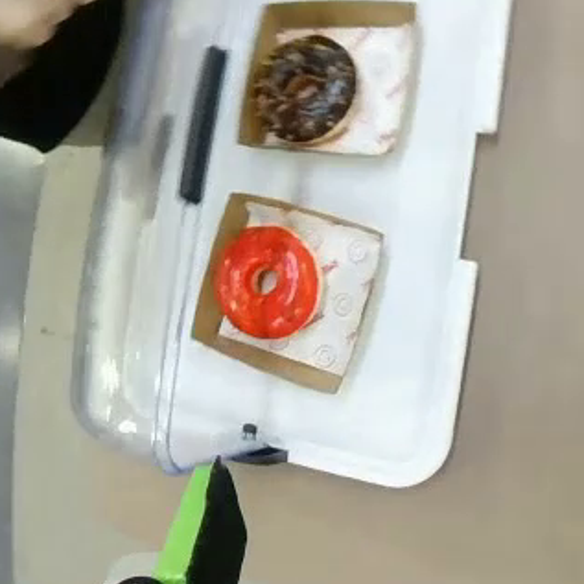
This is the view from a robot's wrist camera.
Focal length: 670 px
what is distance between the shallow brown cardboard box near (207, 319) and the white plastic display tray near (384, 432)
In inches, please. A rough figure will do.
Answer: 7
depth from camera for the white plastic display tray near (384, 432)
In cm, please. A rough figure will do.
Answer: 52
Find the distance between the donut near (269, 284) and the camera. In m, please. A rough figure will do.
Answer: 0.55
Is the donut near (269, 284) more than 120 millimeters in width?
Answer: nope
